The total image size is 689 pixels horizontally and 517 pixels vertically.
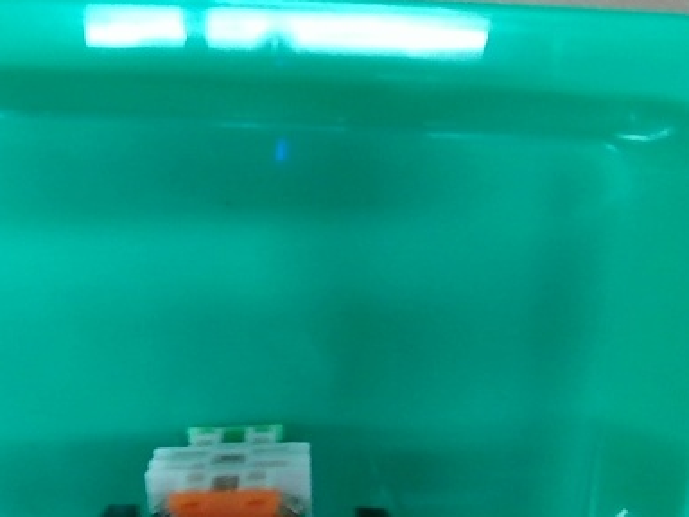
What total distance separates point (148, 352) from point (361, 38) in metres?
0.090

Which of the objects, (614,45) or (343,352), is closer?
(614,45)

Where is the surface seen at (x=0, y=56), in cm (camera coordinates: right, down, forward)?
(-6.4, -3.8, 12.6)

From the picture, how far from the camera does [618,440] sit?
174mm

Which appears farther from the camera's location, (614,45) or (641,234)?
(641,234)

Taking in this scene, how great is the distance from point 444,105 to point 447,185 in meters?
0.023

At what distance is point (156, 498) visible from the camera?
15.3 cm

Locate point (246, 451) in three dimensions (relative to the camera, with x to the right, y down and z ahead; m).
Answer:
(-0.023, 0.046, 0.162)

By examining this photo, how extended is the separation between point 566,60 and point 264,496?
0.353ft

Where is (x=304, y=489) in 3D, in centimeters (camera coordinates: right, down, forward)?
(-0.9, 5.2, 15.4)

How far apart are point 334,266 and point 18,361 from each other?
0.082 m

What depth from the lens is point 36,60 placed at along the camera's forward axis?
0.416ft

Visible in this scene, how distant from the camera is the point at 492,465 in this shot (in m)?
0.181

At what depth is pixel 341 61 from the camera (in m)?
0.131

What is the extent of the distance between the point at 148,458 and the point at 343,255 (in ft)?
0.241

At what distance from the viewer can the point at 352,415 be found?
175 millimetres

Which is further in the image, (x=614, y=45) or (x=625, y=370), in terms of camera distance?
(x=625, y=370)

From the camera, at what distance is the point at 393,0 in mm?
130

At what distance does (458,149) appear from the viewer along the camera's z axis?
0.524ft

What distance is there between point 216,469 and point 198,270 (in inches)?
1.83

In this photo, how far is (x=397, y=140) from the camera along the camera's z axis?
15.8 centimetres
